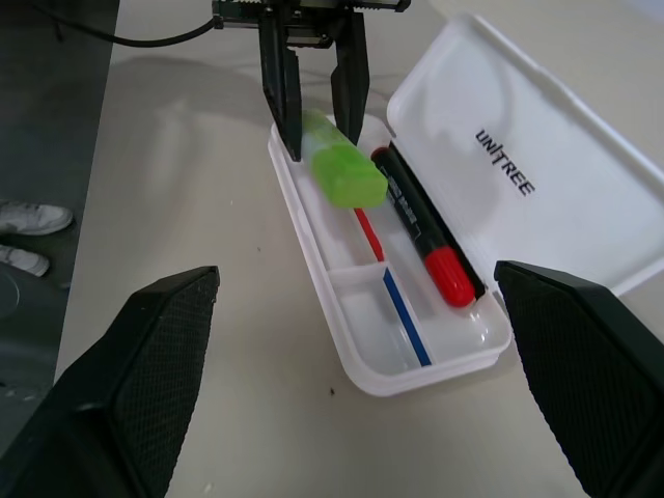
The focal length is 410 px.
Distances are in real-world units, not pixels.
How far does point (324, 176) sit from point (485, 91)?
129mm

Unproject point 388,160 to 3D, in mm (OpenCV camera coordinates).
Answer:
(40, -58, 266)

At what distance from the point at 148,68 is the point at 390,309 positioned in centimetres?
29.0

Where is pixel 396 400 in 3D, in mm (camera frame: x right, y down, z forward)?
(32, 69, 185)

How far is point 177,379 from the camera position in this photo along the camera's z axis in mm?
74

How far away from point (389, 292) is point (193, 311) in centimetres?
14.6

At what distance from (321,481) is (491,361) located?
9.7cm

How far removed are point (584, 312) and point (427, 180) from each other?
200 mm

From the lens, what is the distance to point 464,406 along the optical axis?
18.7 centimetres

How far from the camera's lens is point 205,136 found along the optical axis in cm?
29.3

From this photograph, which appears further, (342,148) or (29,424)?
(342,148)

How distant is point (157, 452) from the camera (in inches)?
2.58

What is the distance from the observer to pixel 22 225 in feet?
3.205

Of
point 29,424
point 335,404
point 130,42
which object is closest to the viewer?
point 29,424

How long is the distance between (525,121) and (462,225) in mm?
65

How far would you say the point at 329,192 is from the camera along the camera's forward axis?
6.89 inches

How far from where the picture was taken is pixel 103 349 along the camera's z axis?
0.061 metres

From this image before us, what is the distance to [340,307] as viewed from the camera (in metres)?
0.209

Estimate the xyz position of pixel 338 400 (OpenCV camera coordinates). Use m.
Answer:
(0.005, 0.068, 0.182)

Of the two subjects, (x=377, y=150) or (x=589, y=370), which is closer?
(x=589, y=370)

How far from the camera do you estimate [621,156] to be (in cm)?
18.1

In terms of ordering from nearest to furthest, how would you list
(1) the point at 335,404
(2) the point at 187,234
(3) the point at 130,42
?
(1) the point at 335,404, (2) the point at 187,234, (3) the point at 130,42
